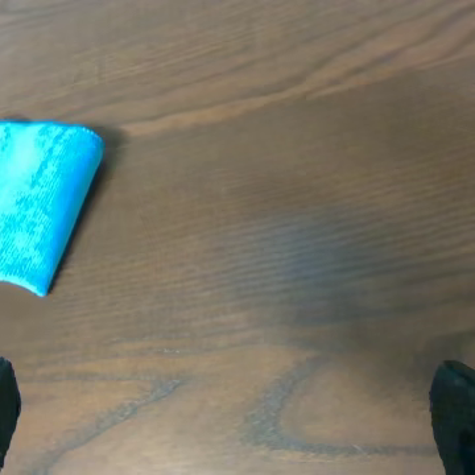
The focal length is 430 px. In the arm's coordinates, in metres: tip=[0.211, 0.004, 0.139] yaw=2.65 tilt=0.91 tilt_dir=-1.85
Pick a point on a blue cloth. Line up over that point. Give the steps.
Blue cloth: pixel (5, 172)
Going straight down, the gripper lands at: (291, 423)
Error right in the image ≈ -0.194 m
Error up in the image ≈ 0.168 m
Image right, in the arm's axes = (cos(yaw), sin(yaw)) = (cos(2.65), sin(2.65)) = (-0.882, 0.472)
Image up, in the arm's axes = (-sin(yaw), cos(yaw)) = (-0.472, -0.882)
Move = error right × image right + error up × image up = -0.194 × (-0.882, 0.472) + 0.168 × (-0.472, -0.882) = (0.092, -0.240) m
New position = tip + move = (0.211, 0.004) + (0.092, -0.240) = (0.303, -0.236) m
Length of the move = √(0.092² + (-0.240)²) = 0.257 m
Lined up before the move (within 0.02 m)? 0.257 ≥ 0.02, so no
